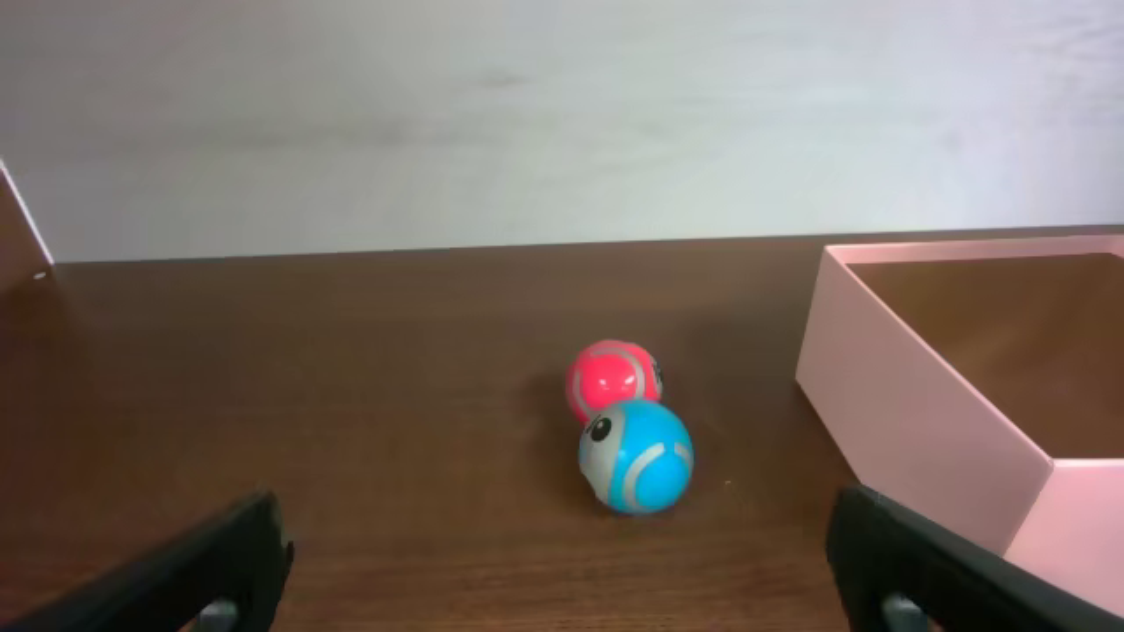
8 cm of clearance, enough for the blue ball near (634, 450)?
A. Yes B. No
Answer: A. Yes
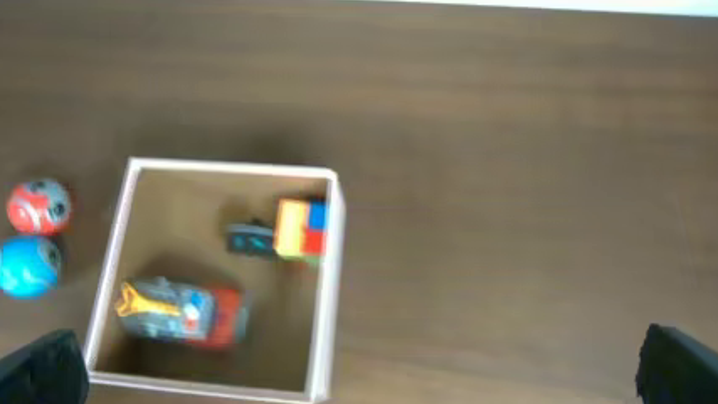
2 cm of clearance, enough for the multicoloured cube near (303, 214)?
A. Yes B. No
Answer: B. No
